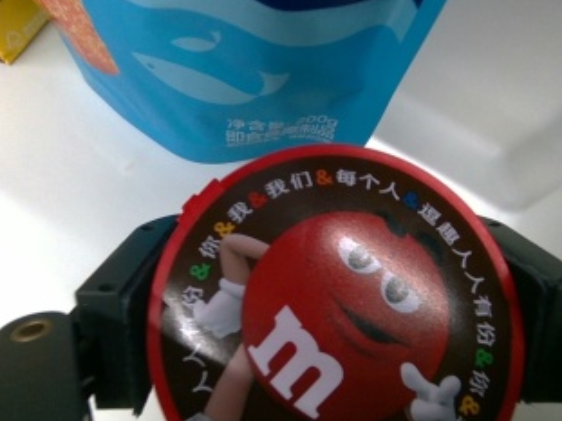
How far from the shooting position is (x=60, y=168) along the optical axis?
0.149 meters

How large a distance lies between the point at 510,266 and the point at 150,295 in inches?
2.58

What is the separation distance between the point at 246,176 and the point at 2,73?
147mm

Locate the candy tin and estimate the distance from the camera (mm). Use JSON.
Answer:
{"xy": [335, 297], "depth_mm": 67}

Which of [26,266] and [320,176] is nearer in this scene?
[320,176]

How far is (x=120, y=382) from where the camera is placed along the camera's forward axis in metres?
0.068

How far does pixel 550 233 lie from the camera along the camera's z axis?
0.134 metres

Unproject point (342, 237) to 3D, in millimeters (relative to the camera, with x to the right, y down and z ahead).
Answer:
(11, 5, 70)

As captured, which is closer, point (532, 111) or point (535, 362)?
point (535, 362)

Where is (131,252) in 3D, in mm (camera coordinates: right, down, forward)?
(-30, 8, 79)

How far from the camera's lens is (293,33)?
0.266 ft

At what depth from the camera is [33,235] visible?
5.58 inches

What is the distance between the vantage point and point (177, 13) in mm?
83

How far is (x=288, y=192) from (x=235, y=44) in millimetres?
39

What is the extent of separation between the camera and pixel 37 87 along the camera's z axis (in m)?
0.158

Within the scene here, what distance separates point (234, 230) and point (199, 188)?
0.272 feet

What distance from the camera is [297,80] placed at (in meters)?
0.097

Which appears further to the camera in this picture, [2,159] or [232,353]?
[2,159]
